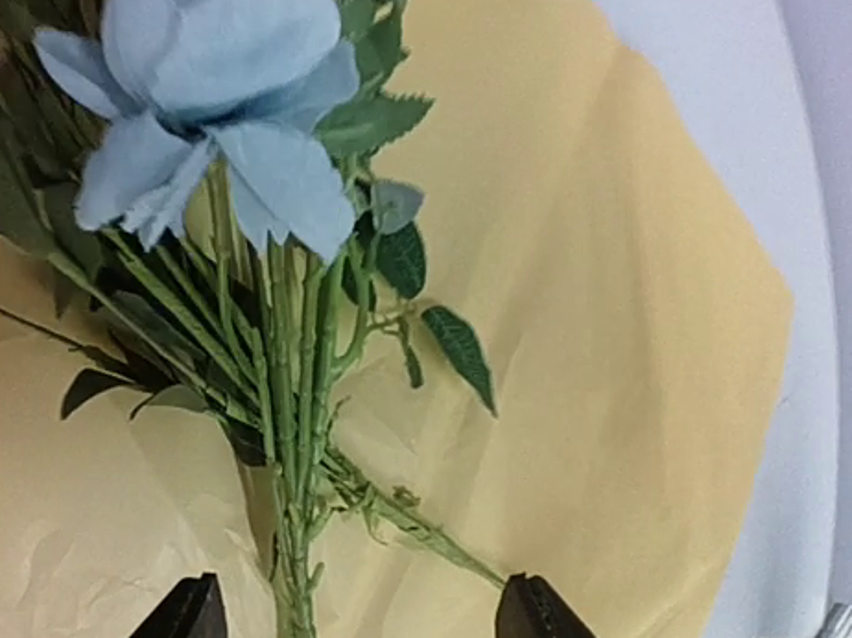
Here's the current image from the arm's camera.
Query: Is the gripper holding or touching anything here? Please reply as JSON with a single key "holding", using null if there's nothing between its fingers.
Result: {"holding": null}
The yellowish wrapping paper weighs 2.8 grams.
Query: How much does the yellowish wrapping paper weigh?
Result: 2.8 grams
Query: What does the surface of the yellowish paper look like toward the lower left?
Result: Creased and wrinkled
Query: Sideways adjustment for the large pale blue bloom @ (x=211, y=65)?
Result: 1.1 in to the left
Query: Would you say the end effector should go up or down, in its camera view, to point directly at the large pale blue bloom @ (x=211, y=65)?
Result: Up
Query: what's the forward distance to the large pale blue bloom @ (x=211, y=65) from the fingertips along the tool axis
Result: 1.9 in
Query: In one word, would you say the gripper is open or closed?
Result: Open
